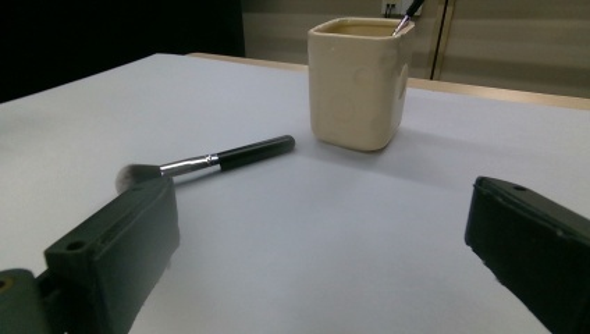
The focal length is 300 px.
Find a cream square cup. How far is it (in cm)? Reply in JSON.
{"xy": [359, 57], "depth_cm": 24.3}
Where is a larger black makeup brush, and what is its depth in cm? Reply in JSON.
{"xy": [251, 153], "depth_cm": 28.8}
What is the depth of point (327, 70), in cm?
26.4
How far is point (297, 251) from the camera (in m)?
0.20
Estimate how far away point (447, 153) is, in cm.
28.5
